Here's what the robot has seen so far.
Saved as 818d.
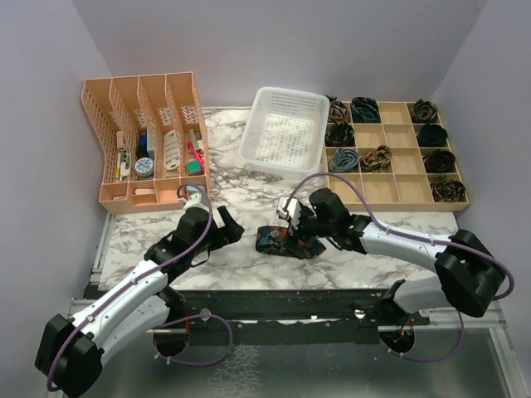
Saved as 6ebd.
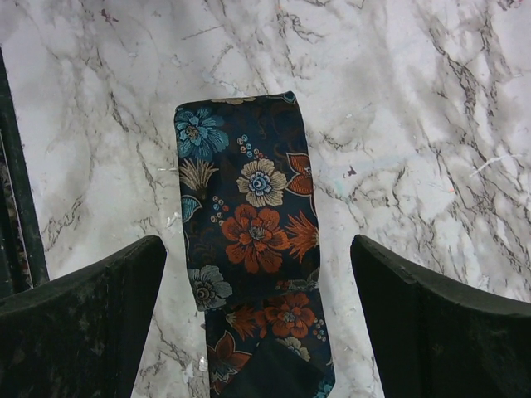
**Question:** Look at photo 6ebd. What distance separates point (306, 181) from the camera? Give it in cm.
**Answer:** 15.1cm.

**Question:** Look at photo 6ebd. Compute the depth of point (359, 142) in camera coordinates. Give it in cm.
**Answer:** 22.0cm.

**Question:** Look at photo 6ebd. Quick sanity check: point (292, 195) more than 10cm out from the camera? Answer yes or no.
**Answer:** Yes.

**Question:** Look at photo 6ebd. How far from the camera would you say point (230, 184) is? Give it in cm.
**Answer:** 15.4cm.

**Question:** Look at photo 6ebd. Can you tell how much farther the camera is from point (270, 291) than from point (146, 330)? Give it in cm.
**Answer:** 2.6cm.

